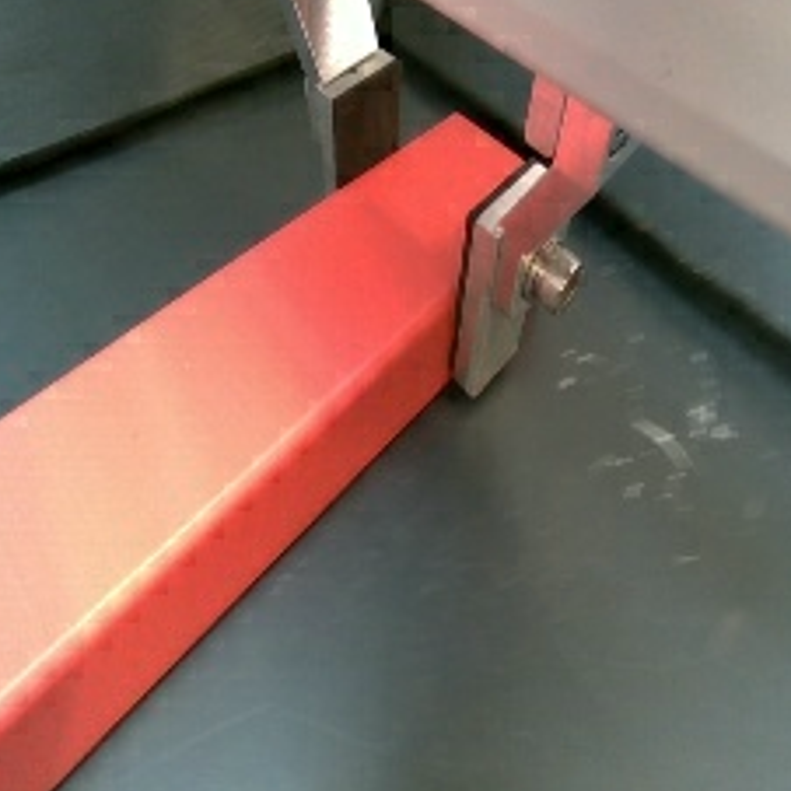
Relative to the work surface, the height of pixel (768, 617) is zero centimetres.
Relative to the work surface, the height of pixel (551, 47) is eight centimetres.
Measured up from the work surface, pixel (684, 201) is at two centimetres.
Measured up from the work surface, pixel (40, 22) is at three centimetres.
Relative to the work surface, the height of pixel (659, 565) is zero centimetres.
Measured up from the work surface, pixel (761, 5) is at nine centimetres.
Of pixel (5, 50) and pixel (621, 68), pixel (621, 68) is higher.
